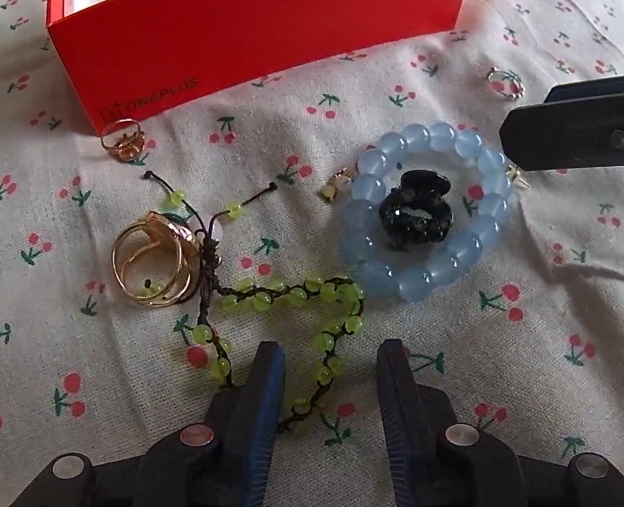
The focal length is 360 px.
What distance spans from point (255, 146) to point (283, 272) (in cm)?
5.1

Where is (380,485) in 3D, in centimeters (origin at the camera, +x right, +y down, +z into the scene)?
(1.8, 6.3, 10.4)

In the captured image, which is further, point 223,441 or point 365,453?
point 365,453

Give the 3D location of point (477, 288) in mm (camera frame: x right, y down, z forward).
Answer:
(54, 12, 132)

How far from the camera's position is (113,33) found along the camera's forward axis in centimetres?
12.1

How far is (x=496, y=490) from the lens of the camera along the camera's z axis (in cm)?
6.0

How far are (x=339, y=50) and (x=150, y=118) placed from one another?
0.284ft

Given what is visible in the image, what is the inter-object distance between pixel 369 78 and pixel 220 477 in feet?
0.518

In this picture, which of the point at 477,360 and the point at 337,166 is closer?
the point at 477,360

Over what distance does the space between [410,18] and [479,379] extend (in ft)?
0.512

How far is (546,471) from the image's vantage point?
0.067 meters

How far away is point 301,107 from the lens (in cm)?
16.1

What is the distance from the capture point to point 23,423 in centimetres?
10.6

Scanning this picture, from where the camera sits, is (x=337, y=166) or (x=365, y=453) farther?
(x=337, y=166)

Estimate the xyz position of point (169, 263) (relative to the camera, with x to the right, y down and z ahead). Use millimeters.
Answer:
(-46, 4, 134)

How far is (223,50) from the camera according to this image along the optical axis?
14.9 centimetres

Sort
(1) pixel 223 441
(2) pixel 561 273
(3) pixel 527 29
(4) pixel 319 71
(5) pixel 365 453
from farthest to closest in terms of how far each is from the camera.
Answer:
(3) pixel 527 29
(4) pixel 319 71
(2) pixel 561 273
(5) pixel 365 453
(1) pixel 223 441

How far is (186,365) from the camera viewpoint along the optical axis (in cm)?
11.9

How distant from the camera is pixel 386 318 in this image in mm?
128

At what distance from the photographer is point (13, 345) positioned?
0.381 ft

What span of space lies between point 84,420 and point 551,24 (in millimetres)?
293

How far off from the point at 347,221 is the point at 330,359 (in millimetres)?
46

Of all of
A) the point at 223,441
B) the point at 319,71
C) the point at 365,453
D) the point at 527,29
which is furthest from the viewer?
the point at 527,29
